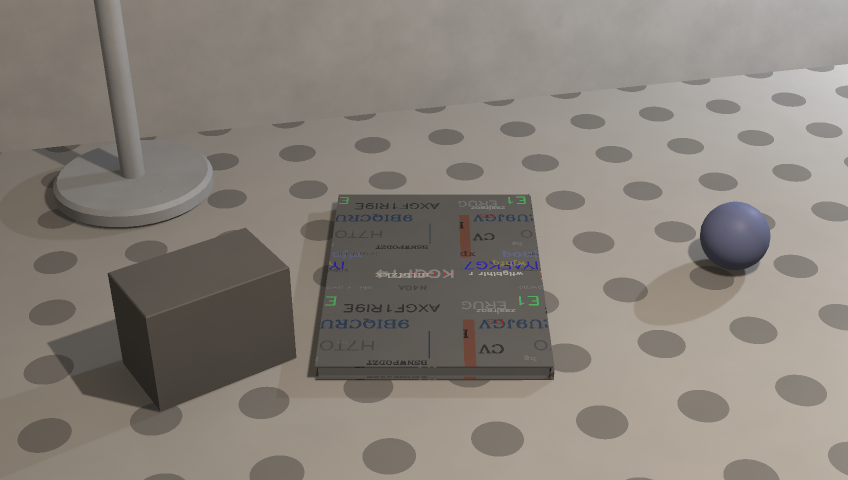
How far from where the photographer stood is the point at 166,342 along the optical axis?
0.619 m

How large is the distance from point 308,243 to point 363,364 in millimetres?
149

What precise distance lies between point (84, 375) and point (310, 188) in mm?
239

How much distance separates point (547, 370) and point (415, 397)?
75 millimetres

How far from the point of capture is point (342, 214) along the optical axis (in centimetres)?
79.6

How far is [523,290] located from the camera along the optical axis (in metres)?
0.717

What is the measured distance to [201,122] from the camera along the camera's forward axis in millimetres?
1246

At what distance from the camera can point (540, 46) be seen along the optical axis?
4.231ft

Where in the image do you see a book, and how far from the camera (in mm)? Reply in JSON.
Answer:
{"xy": [434, 290], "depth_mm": 718}

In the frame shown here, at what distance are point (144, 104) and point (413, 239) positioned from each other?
550mm

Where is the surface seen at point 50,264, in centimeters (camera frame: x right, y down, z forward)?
(-23.9, 1.6, 76.3)

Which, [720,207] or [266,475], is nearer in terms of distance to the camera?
[266,475]

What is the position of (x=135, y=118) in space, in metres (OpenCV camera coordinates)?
(-0.197, -0.083, 0.813)

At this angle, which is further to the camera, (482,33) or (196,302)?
(482,33)

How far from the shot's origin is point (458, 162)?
0.879 metres

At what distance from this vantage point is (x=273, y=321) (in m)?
0.655

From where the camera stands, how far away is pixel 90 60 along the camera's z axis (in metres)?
1.185

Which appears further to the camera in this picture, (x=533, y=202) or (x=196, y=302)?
(x=533, y=202)
